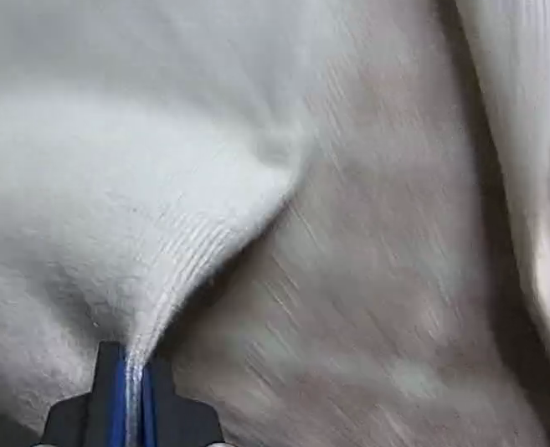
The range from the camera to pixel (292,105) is 6.6 in.
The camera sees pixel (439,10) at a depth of 6.2 in.
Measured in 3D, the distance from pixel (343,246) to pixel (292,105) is 1.9 in.
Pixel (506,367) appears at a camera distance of 5.0 in.
